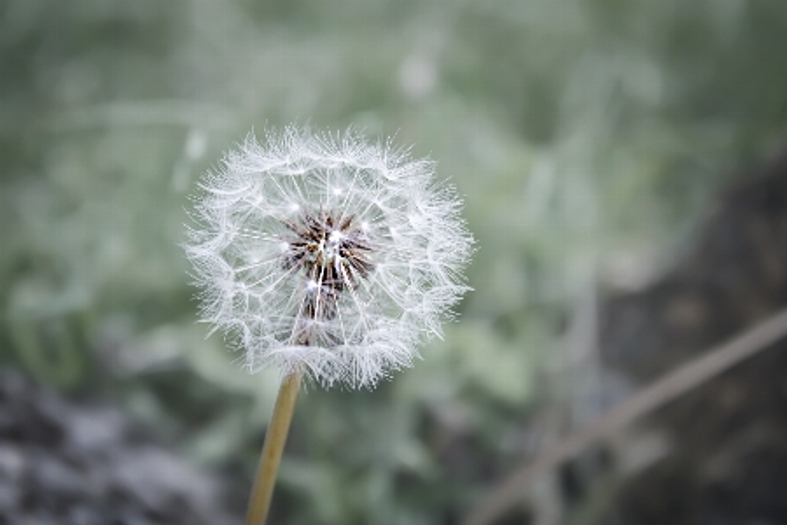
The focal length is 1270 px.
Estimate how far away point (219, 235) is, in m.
0.21
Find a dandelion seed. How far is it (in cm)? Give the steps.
Location: (326, 254)
Opposite edges: (196, 223), (466, 289)
Apparent span = √((466 − 196)² + (289 − 223)²) = 278 px
Actual span ≈ 4.5 cm
Depth = focal length × actual span ÷ apparent span = 1270 × 4.5 ÷ 278 = 20.6 cm
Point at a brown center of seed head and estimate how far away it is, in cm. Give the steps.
Location: (327, 258)
Opposite edges: (327, 212), (327, 319)
Apparent span = 319 − 212 = 107 px
Actual span ≈ 1.7 cm
Depth = focal length × actual span ÷ apparent span = 1270 × 1.7 ÷ 107 = 20.2 cm
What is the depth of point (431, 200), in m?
0.21
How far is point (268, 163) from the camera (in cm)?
21.3
